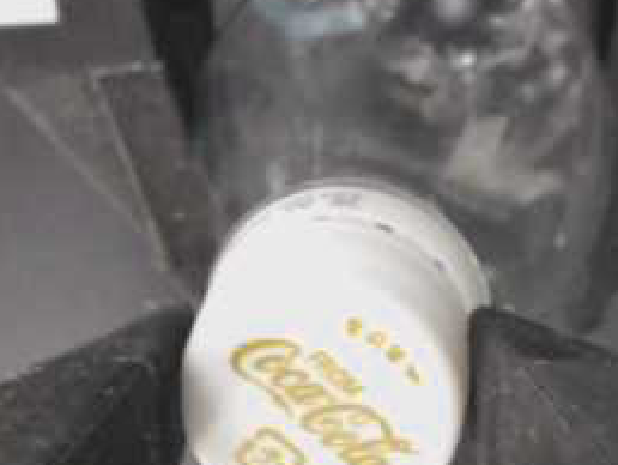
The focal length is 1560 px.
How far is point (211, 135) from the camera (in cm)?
23.6
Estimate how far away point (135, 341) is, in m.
0.138
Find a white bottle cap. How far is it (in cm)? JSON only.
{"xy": [326, 355], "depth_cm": 15.6}
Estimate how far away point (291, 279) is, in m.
0.155
